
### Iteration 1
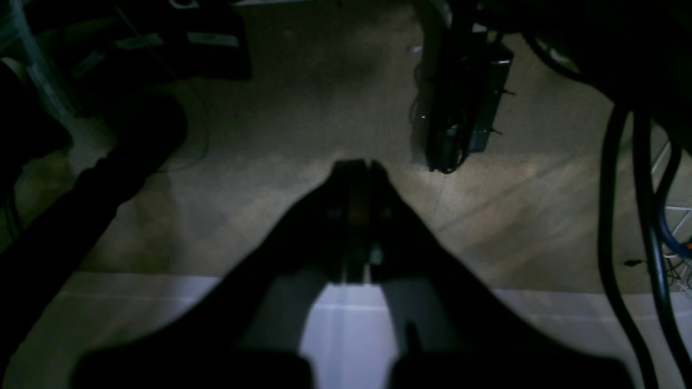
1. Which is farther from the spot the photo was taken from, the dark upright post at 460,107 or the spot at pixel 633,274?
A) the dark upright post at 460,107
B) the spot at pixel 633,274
B
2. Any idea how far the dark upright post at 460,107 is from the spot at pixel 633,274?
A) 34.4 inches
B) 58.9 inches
A
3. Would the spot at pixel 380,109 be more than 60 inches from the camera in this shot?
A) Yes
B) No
B
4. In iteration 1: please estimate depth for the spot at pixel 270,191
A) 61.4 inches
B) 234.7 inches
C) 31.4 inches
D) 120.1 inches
C

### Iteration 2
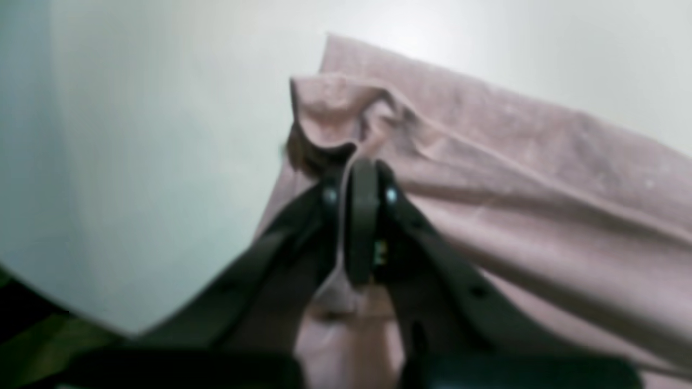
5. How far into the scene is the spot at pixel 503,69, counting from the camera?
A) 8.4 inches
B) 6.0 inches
B
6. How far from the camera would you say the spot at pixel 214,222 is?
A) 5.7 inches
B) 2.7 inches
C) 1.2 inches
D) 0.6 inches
A
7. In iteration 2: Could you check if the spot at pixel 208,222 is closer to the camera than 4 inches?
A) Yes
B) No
B

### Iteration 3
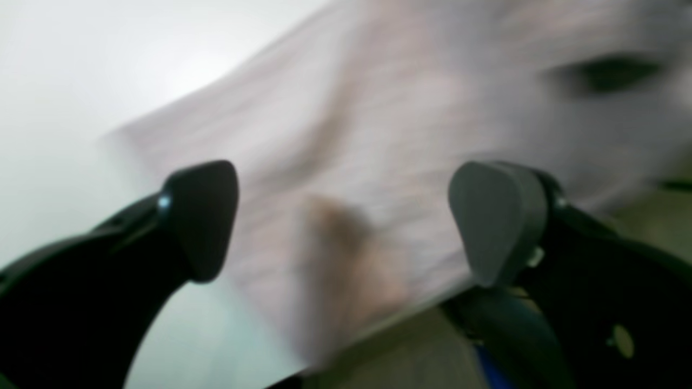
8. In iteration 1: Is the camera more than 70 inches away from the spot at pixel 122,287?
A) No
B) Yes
A

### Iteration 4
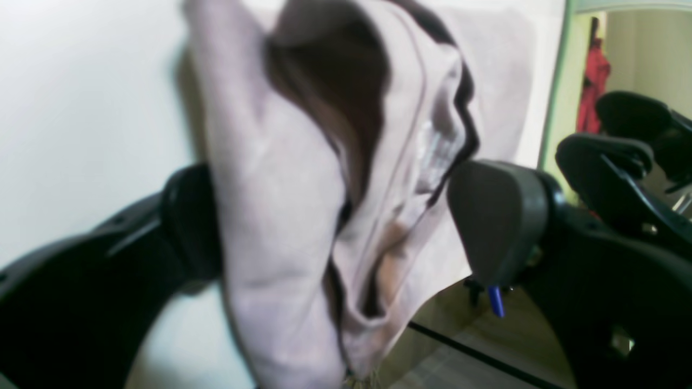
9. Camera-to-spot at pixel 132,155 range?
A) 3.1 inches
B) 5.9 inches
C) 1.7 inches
A
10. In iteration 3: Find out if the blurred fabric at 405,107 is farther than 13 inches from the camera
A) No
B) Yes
A
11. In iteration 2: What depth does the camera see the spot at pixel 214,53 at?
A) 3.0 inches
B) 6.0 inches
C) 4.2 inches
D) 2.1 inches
B
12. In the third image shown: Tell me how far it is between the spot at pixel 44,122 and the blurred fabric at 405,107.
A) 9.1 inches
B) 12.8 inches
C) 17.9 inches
A
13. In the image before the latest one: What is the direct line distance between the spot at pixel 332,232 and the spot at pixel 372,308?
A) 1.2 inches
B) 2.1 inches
B
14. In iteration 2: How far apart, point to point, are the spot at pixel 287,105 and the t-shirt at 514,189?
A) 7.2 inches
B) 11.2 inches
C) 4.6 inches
C
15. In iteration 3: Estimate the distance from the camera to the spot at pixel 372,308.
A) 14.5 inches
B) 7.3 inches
B
